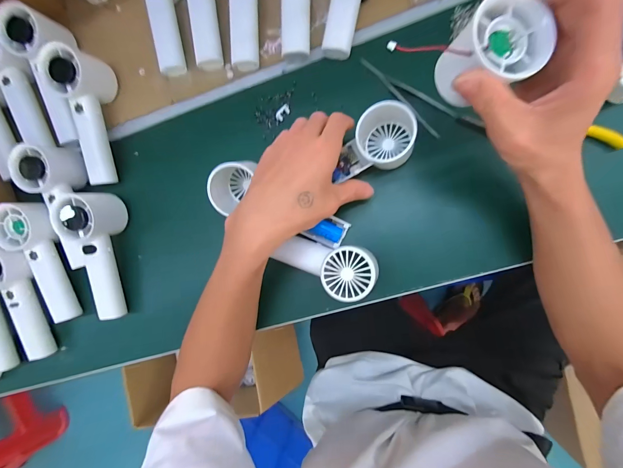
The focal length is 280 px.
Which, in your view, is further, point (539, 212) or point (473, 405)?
point (473, 405)

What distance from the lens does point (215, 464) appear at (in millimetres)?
226

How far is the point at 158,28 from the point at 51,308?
1.255ft

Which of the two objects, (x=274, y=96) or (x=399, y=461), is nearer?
(x=399, y=461)

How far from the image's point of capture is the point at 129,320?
0.376 m

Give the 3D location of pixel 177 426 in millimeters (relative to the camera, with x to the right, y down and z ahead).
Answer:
(-121, 173, 253)

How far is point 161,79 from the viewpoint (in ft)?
1.201

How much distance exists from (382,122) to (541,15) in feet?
0.506

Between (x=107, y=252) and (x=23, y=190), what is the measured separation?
11.8cm

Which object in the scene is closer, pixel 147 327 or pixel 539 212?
pixel 539 212

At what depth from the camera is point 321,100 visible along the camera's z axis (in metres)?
0.340

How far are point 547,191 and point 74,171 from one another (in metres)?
0.535

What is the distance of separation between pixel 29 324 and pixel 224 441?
0.331 meters

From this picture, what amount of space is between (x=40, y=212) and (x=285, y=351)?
0.815 m

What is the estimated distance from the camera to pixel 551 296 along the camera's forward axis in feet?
0.911

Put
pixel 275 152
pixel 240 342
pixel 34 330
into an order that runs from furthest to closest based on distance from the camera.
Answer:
pixel 34 330 → pixel 240 342 → pixel 275 152

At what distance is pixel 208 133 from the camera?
0.423m

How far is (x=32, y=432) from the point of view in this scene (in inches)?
40.60

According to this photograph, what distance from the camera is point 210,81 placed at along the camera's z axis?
0.359 metres

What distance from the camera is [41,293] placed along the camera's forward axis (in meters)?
0.368

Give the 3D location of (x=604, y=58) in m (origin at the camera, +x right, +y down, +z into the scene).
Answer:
(0.170, -0.101, 0.162)

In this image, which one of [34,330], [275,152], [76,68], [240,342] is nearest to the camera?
[275,152]

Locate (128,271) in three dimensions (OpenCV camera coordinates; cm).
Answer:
(-24.8, 5.1, 38.1)
